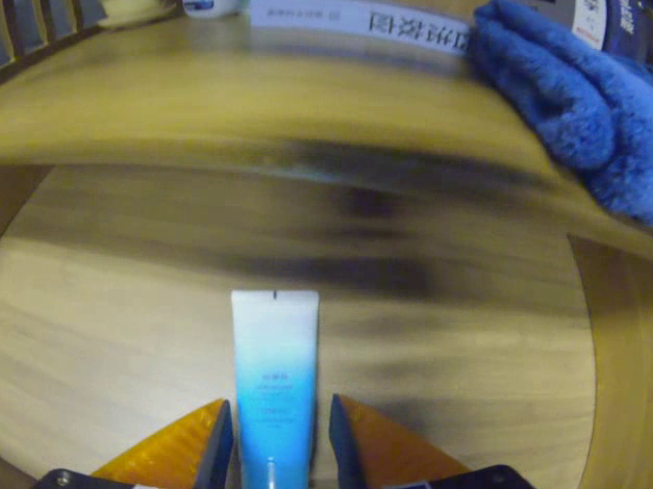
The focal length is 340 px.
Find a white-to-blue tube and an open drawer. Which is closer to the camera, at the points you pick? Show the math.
White-to-blue tube: at (275, 390), depth: about 13.0 cm
Open drawer: at (77, 336), depth: about 16.4 cm
Compare the depths: 13.0 < 16.4
Closer to the camera: white-to-blue tube
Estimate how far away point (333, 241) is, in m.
0.20
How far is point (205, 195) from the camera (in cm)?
21.5
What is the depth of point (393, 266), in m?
0.19
